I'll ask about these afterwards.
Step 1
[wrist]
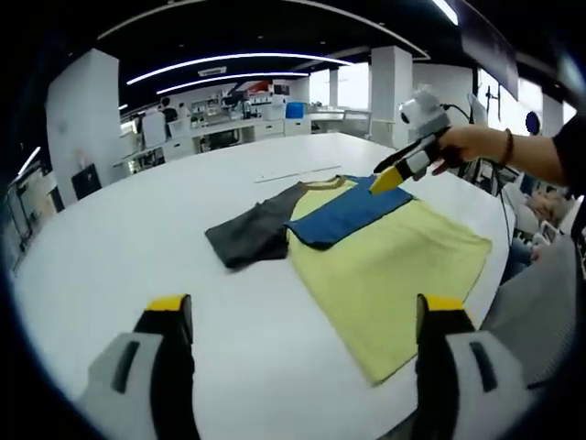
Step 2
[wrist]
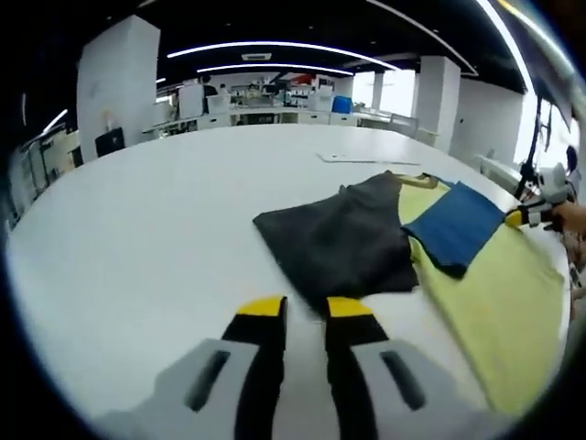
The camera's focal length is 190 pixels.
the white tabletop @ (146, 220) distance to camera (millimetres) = 191
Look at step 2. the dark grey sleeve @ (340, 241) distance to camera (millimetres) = 169
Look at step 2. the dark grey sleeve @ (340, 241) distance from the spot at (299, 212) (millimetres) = 57
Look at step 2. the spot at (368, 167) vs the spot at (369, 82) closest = spot at (368, 167)
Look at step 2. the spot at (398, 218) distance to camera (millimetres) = 217
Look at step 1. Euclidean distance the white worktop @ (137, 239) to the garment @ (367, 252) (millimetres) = 476
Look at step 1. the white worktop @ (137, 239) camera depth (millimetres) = 317
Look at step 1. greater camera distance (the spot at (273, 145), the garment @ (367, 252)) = spot at (273, 145)
